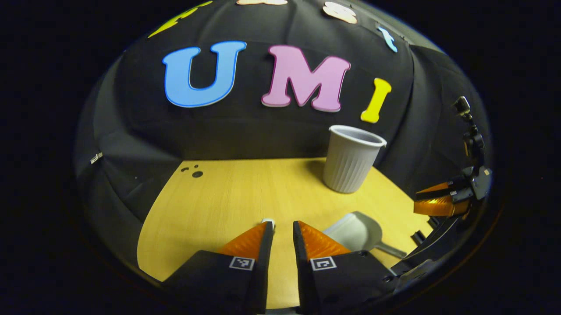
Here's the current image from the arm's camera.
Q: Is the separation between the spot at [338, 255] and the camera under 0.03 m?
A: no
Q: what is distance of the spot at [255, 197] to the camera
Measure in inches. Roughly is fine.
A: 13 in
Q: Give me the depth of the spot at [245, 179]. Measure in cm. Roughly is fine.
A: 40 cm
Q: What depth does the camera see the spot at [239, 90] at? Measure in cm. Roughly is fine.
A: 32 cm
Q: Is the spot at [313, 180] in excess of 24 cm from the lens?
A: yes
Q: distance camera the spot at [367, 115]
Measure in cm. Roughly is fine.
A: 44 cm
